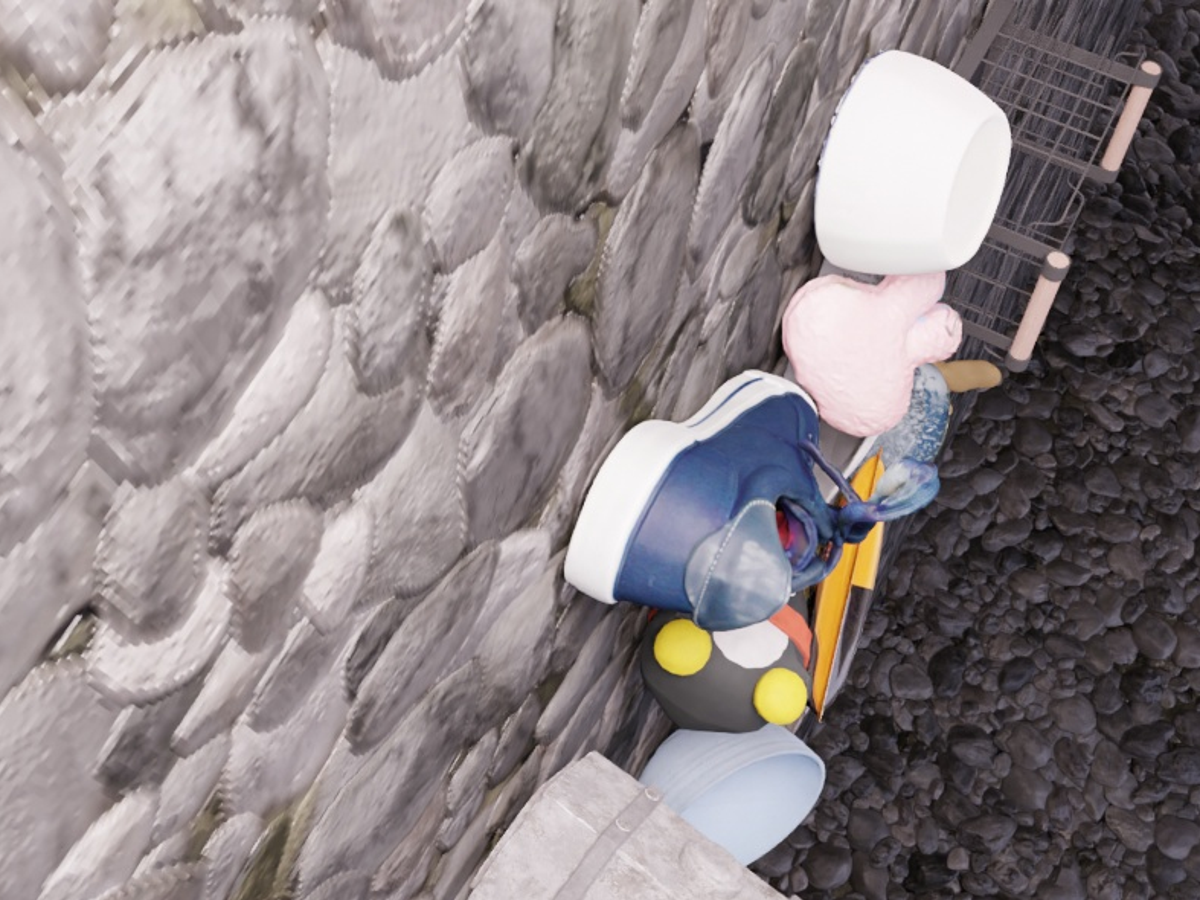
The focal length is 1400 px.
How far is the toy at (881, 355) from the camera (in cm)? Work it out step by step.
Edges: (782, 340), (962, 340)
Real size ≈ 10.4 cm
Size in pixels = 962 − 782 = 180 px
Distance from the camera = focal length × real size ÷ size in pixels = 1400 × 10.4 ÷ 180 = 80.9 cm
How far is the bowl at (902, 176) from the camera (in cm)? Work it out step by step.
Edges: (910, 52), (910, 275)
Real size ≈ 11.6 cm
Size in pixels = 275 − 52 = 223 px
Distance from the camera = focal length × real size ÷ size in pixels = 1400 × 11.6 ÷ 223 = 72.8 cm
